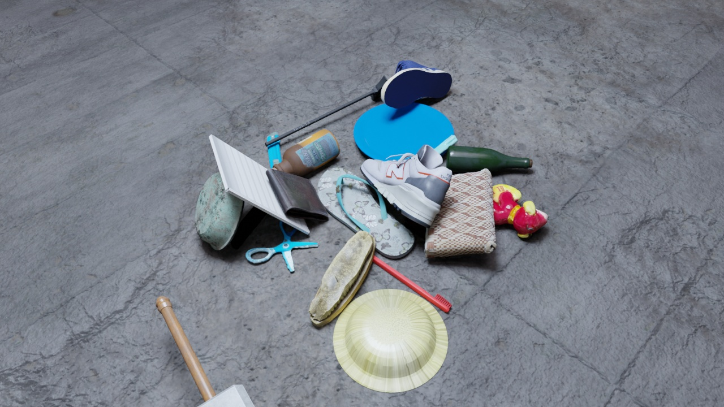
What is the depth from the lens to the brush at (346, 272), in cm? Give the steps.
Edge pixels: (369, 234), (314, 325)
Actual size across the line of sight: about 18.5 cm
Apparent size = sqrt((369 - 314)^2 + (325 - 234)^2) = 106 px
Focal length: about 520 px
Depth = focal length * actual size / apparent size = 520 * 18.5 / 106 = 90.8 cm
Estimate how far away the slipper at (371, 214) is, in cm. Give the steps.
Edge pixels: (320, 177), (412, 249)
Actual size across the line of sight: about 22.7 cm
Apparent size = sqrt((412 - 320)^2 + (249 - 177)^2) = 117 px
Depth = focal length * actual size / apparent size = 520 * 22.7 / 117 = 100.9 cm
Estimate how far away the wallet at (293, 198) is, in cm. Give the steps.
Edge pixels: (266, 170), (327, 220)
Actual size across the line of sight: about 15.0 cm
Apparent size = sqrt((327 - 266)^2 + (220 - 170)^2) = 79 px
Depth = focal length * actual size / apparent size = 520 * 15.0 / 79 = 98.7 cm
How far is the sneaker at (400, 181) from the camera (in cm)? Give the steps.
Edge pixels: (366, 159), (431, 225)
Actual size across the line of sight: about 17.6 cm
Apparent size = sqrt((431 - 366)^2 + (225 - 159)^2) = 93 px
Depth = focal length * actual size / apparent size = 520 * 17.6 / 93 = 98.4 cm
